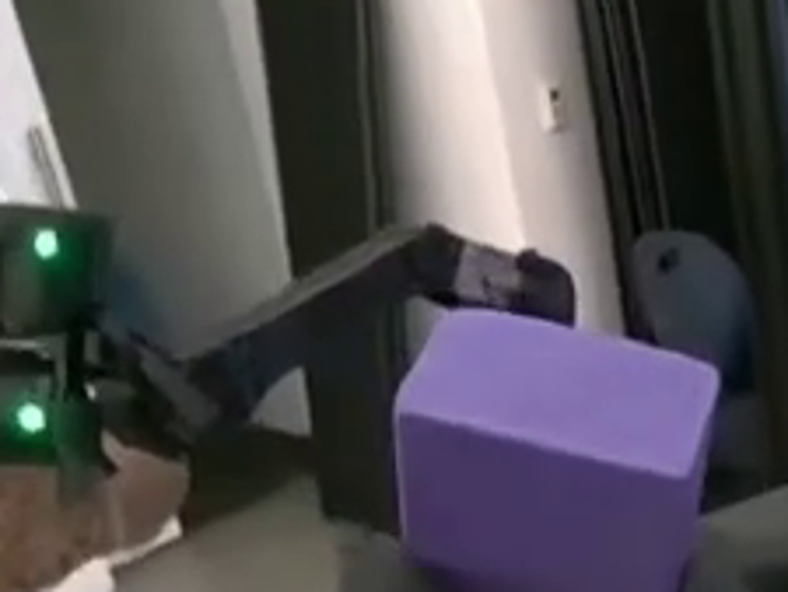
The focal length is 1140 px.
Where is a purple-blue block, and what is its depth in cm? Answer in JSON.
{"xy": [551, 418], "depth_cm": 9.3}
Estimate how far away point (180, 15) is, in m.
3.606
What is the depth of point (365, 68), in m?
3.151
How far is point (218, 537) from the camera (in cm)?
382.7
